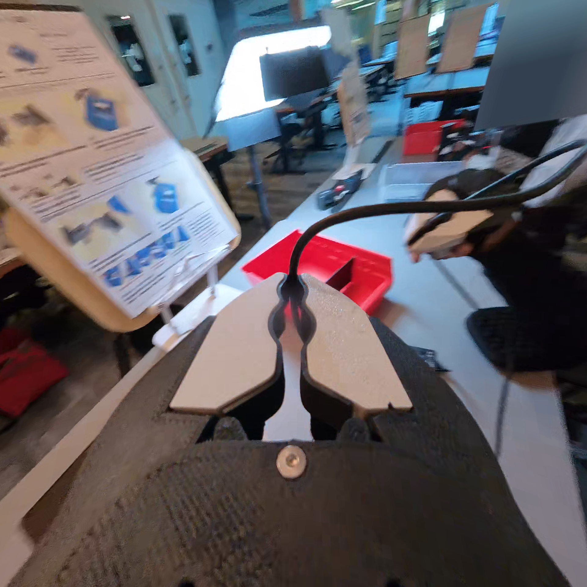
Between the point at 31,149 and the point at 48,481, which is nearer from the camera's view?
the point at 31,149

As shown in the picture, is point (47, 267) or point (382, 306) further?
point (382, 306)

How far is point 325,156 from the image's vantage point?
3786mm

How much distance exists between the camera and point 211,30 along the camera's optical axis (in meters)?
4.787

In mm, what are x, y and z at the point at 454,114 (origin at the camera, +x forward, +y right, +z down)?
(2236, 1459, -1622)

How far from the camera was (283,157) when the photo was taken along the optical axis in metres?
3.405

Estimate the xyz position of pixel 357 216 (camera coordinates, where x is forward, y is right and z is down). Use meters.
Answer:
(0.104, 0.027, -0.032)

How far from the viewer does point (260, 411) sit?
71mm

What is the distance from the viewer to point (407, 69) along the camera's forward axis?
6.371ft

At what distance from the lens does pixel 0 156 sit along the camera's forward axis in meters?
0.326

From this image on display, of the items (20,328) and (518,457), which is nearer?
(518,457)

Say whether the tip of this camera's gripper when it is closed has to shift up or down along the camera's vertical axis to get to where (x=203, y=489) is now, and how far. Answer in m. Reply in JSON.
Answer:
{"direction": "down", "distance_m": 0.046}

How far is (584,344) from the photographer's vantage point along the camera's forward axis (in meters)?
0.410

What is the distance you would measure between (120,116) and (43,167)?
0.160 metres

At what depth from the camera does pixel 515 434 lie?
0.363 metres

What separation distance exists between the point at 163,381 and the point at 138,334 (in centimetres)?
175.4

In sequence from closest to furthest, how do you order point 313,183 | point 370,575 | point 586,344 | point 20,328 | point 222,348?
point 370,575 → point 222,348 → point 586,344 → point 20,328 → point 313,183

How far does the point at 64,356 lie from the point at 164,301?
5.733 ft

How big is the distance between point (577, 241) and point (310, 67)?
1050 millimetres

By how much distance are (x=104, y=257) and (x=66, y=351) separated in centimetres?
176.6

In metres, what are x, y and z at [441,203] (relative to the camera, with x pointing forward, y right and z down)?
(0.119, 0.071, -0.043)

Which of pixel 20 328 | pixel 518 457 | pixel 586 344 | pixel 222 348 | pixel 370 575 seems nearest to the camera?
pixel 370 575

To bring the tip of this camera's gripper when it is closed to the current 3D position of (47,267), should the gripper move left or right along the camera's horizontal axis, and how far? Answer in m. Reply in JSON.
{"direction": "left", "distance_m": 0.351}

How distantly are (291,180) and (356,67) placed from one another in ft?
7.464

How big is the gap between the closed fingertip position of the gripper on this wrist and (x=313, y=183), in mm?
3284

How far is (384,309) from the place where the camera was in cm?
56.8

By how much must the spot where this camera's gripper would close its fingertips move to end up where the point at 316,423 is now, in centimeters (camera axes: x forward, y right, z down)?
(26.9, 3.9, 22.7)
